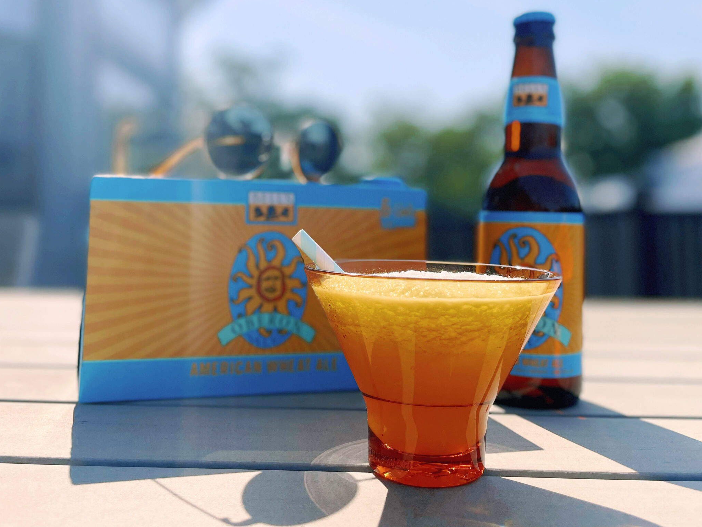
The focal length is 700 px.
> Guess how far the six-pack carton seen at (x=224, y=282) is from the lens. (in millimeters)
414 mm
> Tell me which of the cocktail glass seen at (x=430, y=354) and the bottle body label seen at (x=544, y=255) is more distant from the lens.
the bottle body label
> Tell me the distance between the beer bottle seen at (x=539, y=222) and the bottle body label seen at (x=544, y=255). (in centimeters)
1.8 cm
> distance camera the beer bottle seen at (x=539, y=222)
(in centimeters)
39.2 cm
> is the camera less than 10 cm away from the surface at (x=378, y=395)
no
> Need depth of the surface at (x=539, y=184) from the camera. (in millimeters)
404 mm
